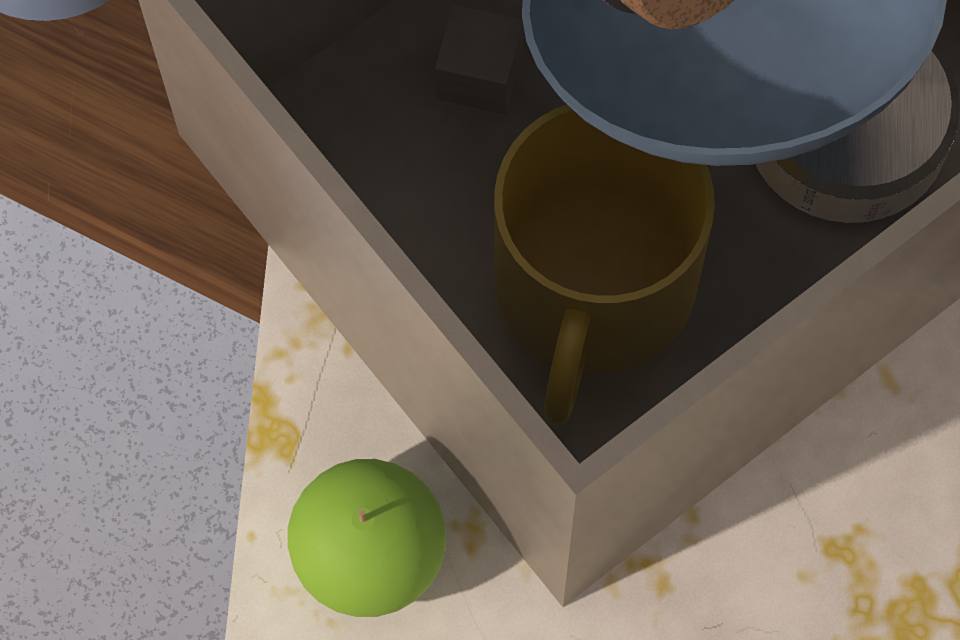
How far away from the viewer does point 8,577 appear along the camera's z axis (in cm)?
191.2

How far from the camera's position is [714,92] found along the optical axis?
951 millimetres

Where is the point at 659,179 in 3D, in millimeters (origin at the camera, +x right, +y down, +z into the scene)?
(73, -57, 999)

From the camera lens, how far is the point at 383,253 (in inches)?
33.32

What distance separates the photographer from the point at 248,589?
0.982m

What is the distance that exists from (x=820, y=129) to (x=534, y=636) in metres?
0.229

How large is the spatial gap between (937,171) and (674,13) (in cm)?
20.1

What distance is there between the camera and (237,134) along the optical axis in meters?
0.929

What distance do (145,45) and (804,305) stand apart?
1.170 feet

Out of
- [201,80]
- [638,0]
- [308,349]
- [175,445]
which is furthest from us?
[175,445]

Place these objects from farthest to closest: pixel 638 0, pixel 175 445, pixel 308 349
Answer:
pixel 175 445 → pixel 308 349 → pixel 638 0

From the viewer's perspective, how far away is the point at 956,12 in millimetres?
1060

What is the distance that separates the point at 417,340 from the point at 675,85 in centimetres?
15.6

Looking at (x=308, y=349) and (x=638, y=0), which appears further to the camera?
(x=308, y=349)

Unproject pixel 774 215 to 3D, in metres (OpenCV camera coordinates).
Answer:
(0.123, -0.044, 1.030)

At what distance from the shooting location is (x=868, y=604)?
0.978m

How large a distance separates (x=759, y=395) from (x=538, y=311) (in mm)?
106

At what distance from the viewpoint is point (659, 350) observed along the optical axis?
1006 millimetres

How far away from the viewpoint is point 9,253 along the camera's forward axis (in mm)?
2001

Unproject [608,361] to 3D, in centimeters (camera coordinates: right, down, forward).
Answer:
(5.2, 1.7, 99.3)

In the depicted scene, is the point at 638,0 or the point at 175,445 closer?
the point at 638,0

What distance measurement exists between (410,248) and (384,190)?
28 mm

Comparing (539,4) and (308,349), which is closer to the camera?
(539,4)
